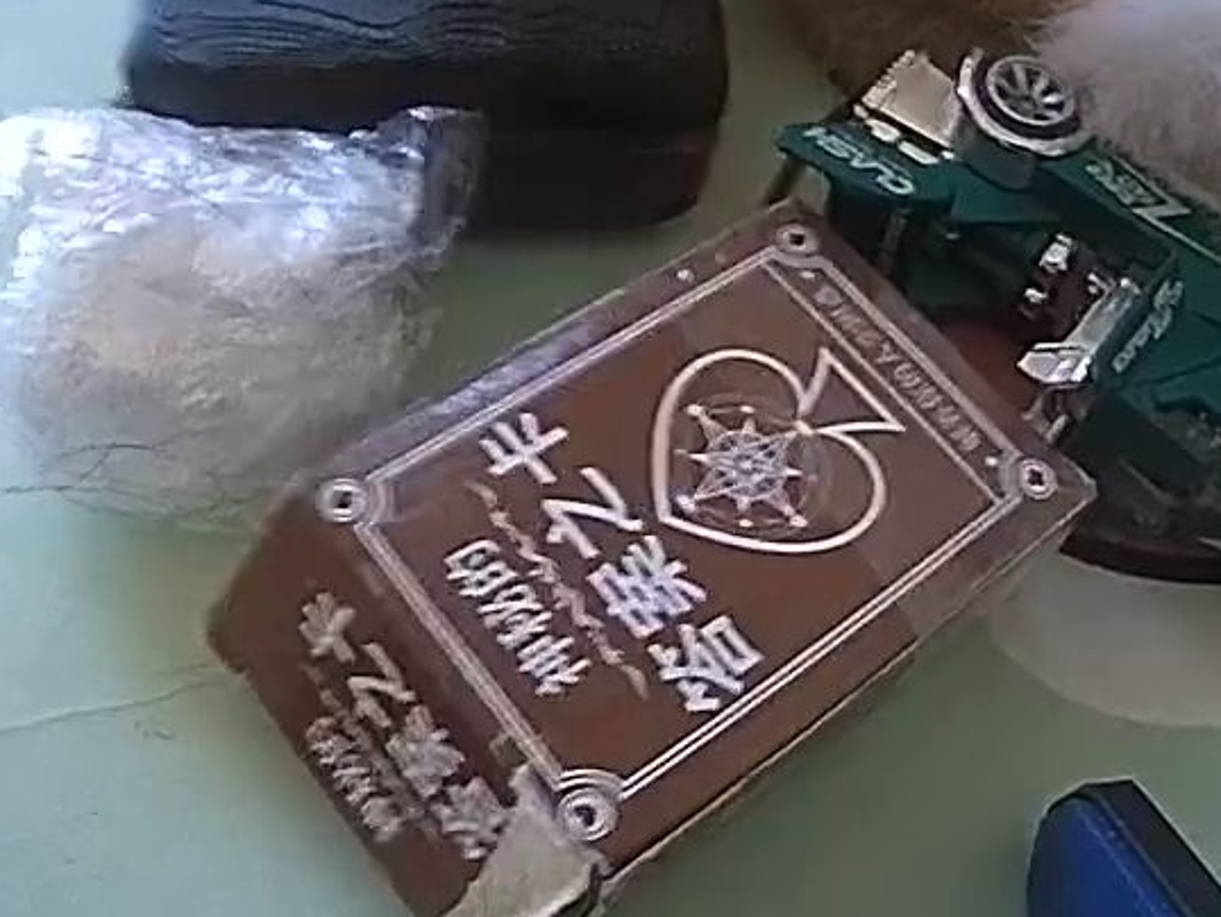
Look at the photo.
Operator: How far away does the brown packet seen at x=600, y=577 sit from the point where this was shot? Reply in plain English.
Robot: The distance from the camera to the brown packet seen at x=600, y=577 is 10.3 centimeters.
Operator: Sanity check: how long is the brown packet seen at x=600, y=577 really? Reply in plain English.
Robot: At full length, the brown packet seen at x=600, y=577 measures close to 6.3 centimeters.
Operator: Give your best guess for how wide the brown packet seen at x=600, y=577 is. Reply in plain English.
Robot: The estimated width of the brown packet seen at x=600, y=577 is 3.8 centimeters.
